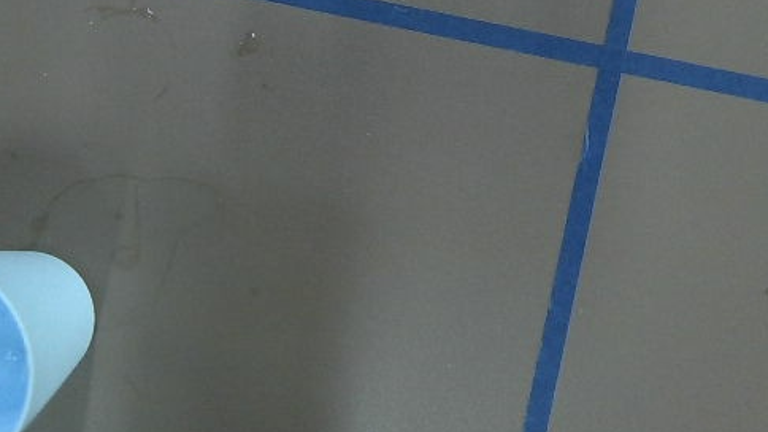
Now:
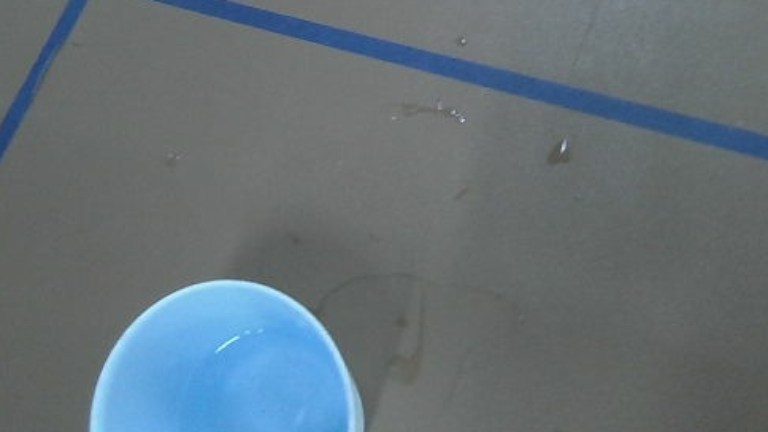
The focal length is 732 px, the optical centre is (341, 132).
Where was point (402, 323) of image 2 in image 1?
[120, 217]
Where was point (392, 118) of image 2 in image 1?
[89, 22]
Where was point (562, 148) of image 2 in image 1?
[252, 39]
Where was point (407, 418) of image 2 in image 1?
[133, 297]
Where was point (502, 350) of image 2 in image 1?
[208, 229]
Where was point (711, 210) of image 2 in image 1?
[379, 85]
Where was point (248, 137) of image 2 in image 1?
out of view
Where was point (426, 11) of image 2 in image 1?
out of view
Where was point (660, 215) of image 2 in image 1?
[337, 94]
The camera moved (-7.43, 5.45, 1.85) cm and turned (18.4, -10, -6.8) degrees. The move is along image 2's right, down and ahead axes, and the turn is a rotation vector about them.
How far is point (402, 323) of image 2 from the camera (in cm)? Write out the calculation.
Match in image 1: (120, 217)
Lens distortion: small
With the camera's turn undone = (120, 217) rotated by (-18.4, 10, 6.8) degrees = (218, 443)
Shift in x = 218 - 402 = -184 px
Pixels from centre = 218 - 341 = -123 px
Depth = (focal length * move right - pixels from centre * move ahead) / shift = (732 * (-7.43) - (-123) * 1.85) / (-184) = (-5438.76 - (-227.55)) / (-184) = -5211.21 / (-184) = 28.3 cm
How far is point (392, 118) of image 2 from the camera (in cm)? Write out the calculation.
Match in image 1: (89, 22)
Lens distortion: small
With the camera's turn undone = (89, 22) rotated by (-18.4, 10, 6.8) degrees = (226, 238)
Shift in x = 226 - 392 = -166 px
Pixels from centre = 226 - 341 = -115 px
Depth = (focal length * move right - pixels from centre * move ahead) / shift = (732 * (-7.43) - (-115) * 1.85) / (-166) = (-5438.76 - (-212.75)) / (-166) = -5226.01 / (-166) = 31.5 cm
